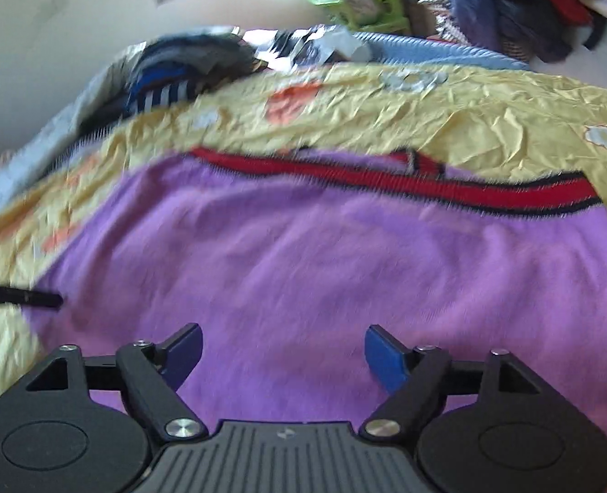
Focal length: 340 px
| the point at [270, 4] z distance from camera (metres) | 1.80 |
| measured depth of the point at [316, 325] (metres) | 0.19 |
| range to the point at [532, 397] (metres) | 0.06 |
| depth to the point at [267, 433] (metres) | 0.05 |
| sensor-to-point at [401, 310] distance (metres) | 0.19 |
